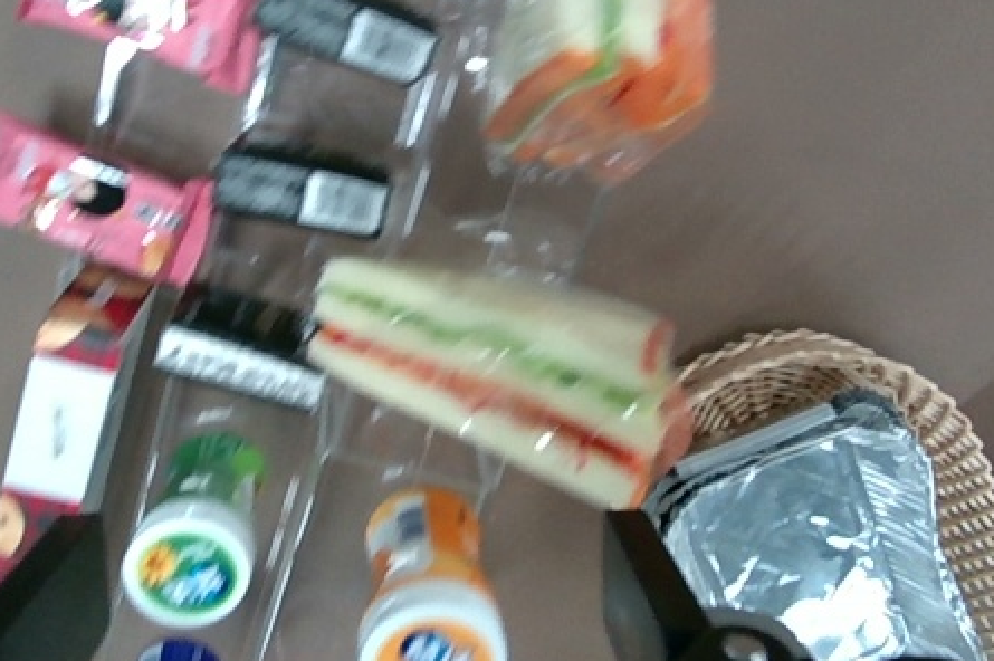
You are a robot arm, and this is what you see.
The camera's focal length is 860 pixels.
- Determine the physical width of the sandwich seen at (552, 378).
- Something like 6.3cm.
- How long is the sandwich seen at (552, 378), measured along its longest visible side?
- 15.1cm end to end.
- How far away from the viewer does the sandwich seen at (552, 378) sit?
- The depth is 28.9cm.
